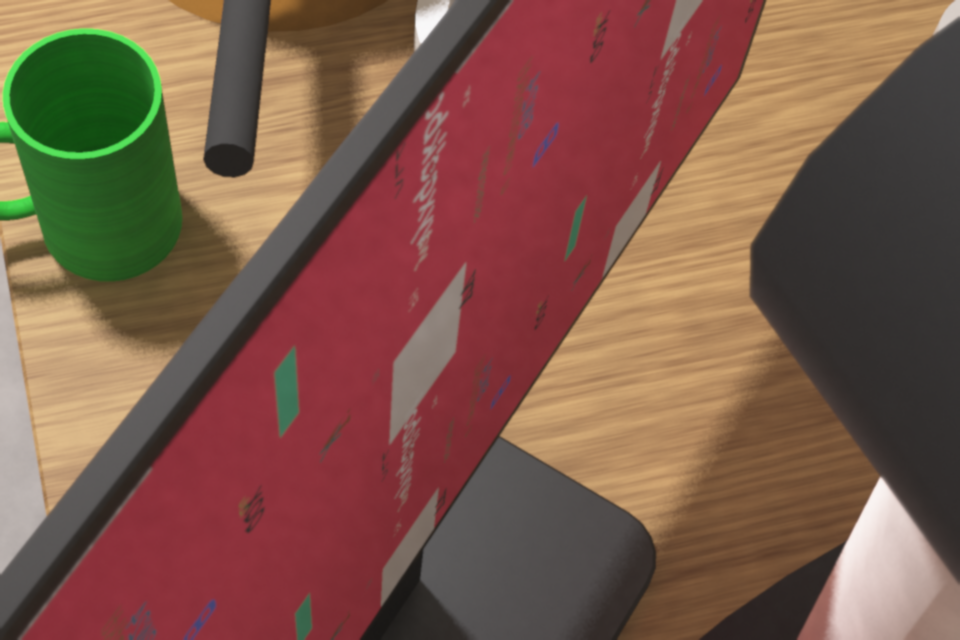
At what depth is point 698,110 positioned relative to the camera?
765mm

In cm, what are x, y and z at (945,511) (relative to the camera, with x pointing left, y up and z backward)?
(-7.2, -3.0, -27.5)

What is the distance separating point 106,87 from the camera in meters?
0.853

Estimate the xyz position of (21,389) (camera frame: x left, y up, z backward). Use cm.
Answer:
(46.7, -7.1, -180.2)

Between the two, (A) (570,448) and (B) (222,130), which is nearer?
(B) (222,130)

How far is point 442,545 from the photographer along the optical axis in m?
0.823

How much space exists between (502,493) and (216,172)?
0.204m

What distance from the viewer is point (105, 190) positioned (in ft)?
2.661

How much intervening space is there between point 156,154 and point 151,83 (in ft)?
0.110

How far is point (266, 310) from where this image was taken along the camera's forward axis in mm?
371

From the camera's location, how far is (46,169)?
2.618ft

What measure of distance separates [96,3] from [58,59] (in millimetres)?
147

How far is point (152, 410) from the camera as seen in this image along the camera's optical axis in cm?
35.2

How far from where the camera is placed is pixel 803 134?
37.57 inches

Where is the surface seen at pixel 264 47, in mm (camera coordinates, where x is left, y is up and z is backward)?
(98, 124, -806)

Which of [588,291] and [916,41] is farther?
[916,41]

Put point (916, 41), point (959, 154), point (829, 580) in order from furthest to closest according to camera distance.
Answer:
point (916, 41)
point (829, 580)
point (959, 154)

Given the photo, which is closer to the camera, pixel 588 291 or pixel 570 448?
pixel 588 291

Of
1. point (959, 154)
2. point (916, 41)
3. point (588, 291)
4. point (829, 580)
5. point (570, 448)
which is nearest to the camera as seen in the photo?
point (959, 154)

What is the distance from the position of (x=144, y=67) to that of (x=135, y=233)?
84 millimetres

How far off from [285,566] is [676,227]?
0.459 m

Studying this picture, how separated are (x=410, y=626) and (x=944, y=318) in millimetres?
569

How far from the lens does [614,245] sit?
749mm
